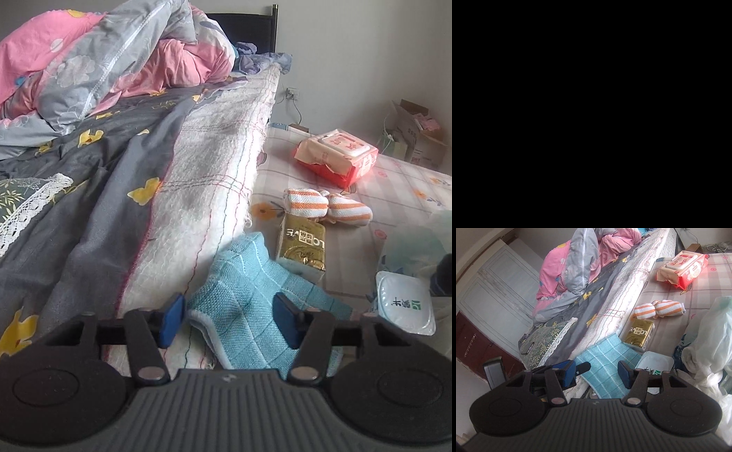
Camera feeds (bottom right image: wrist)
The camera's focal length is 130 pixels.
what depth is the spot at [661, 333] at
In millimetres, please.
285 mm
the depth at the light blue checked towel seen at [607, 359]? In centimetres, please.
30.1 cm
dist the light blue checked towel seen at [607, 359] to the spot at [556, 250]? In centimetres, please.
105.4 cm
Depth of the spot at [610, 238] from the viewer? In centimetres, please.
77.0 cm
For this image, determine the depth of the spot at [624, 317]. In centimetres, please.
37.5 cm
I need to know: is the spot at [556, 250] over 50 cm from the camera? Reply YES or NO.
YES
